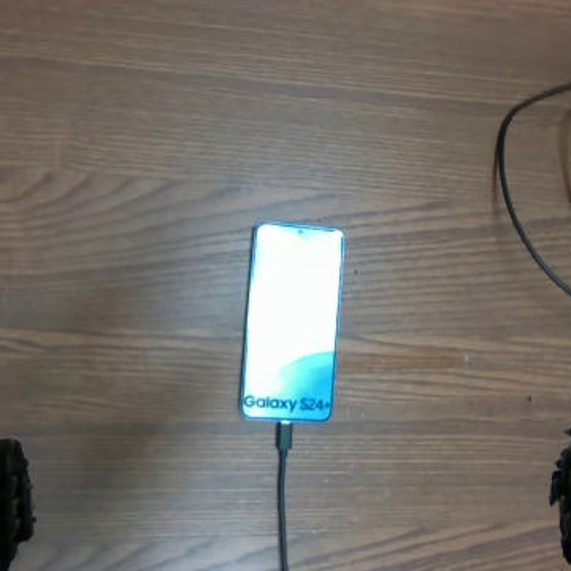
is the phone at (x=294, y=308) over 3cm wide
(yes/no)
=> yes
Work out how long the phone at (x=294, y=308) is. Answer in cm.
=> roughly 15.7cm
